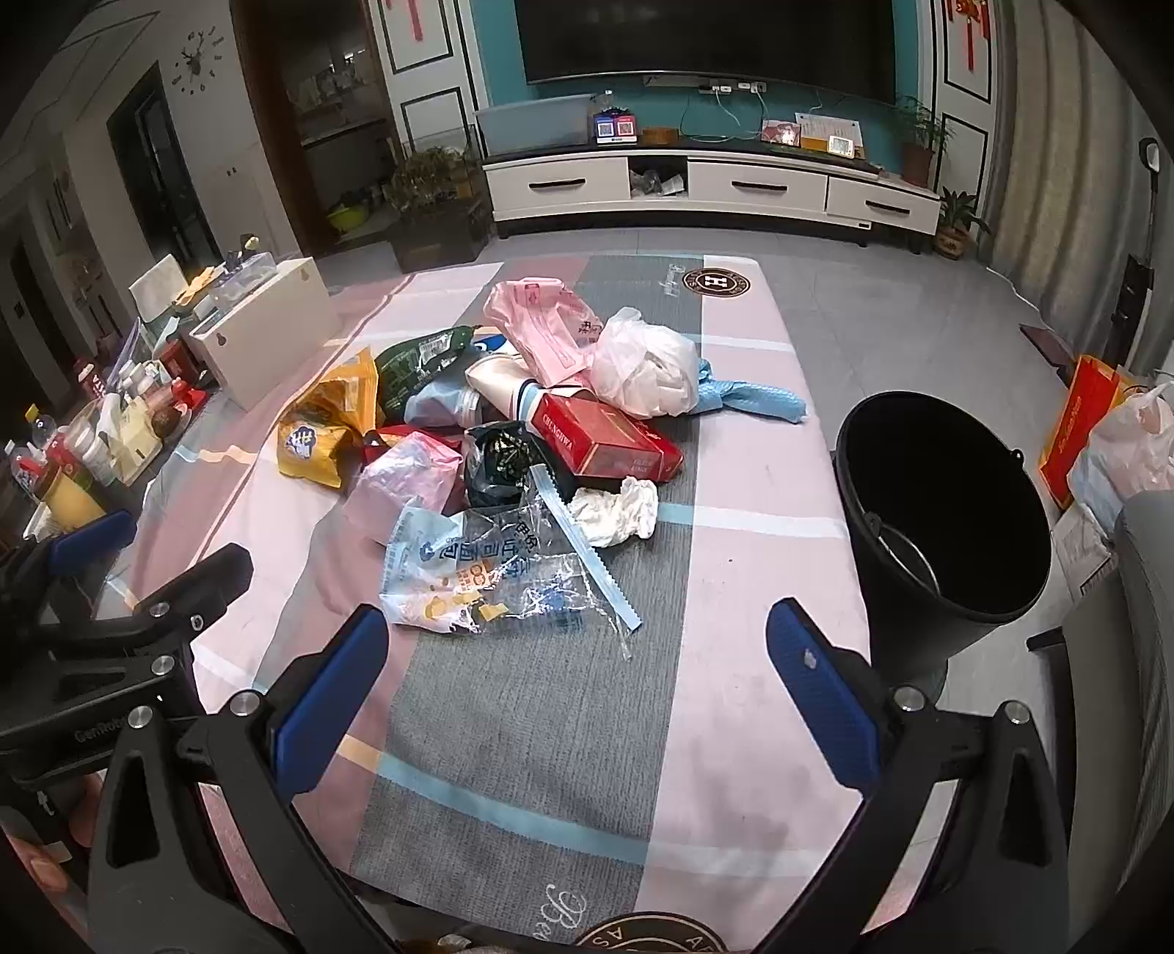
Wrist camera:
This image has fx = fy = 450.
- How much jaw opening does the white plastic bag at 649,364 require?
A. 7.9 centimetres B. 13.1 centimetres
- A. 7.9 centimetres
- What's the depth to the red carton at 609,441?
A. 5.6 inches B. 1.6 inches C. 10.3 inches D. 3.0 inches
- C. 10.3 inches
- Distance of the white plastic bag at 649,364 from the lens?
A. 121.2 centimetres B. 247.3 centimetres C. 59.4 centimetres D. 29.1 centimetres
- D. 29.1 centimetres
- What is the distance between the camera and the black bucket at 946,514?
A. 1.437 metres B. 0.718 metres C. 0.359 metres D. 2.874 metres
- C. 0.359 metres
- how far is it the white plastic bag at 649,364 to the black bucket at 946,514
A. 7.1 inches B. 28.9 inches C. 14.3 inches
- C. 14.3 inches
